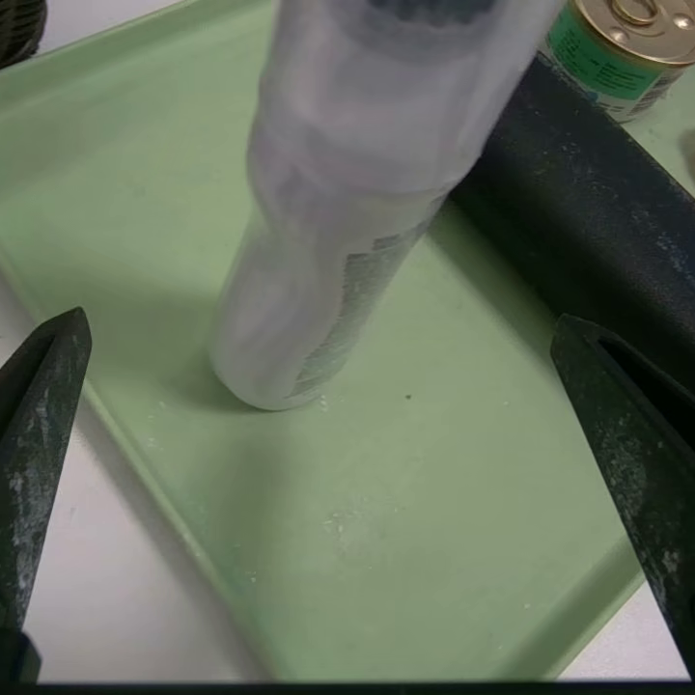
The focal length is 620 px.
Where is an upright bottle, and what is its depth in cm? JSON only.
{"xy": [329, 242], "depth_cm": 11.4}
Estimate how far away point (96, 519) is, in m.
0.182
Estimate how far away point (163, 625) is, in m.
0.173
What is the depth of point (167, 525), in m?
0.185
